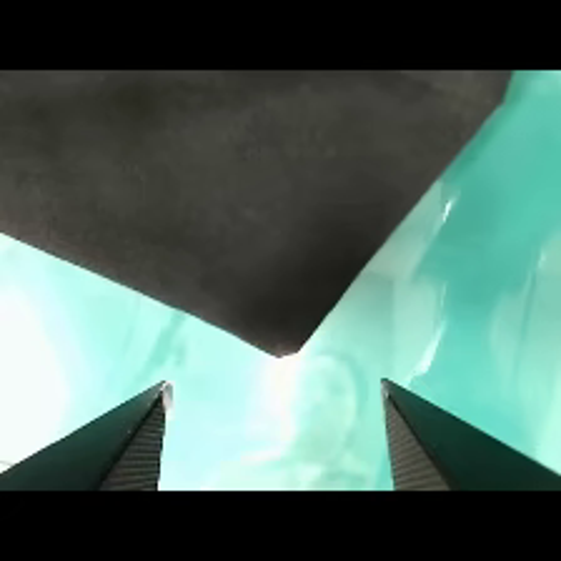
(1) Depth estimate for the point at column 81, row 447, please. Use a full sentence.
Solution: The point at column 81, row 447 sits 12.1 cm from the camera.
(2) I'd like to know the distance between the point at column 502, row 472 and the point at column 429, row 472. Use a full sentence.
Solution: The real-world distance between the point at column 502, row 472 and the point at column 429, row 472 is approximately 2.2 cm.
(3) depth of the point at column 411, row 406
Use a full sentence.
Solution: The point at column 411, row 406 is at a depth of 14.1 cm.
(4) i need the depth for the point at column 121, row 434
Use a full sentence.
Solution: In this image, the depth of the point at column 121, row 434 is roughly 12.8 cm.
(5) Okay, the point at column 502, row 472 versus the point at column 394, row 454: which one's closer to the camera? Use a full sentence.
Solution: The point at column 502, row 472 and the point at column 394, row 454 differ in depth, and the closer of them is the point at column 502, row 472.
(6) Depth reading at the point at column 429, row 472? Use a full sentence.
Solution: In this image, the depth of the point at column 429, row 472 is roughly 12.6 cm.
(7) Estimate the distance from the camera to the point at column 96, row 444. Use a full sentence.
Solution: The z-distance from the camera to the point at column 96, row 444 is 12.2 cm.
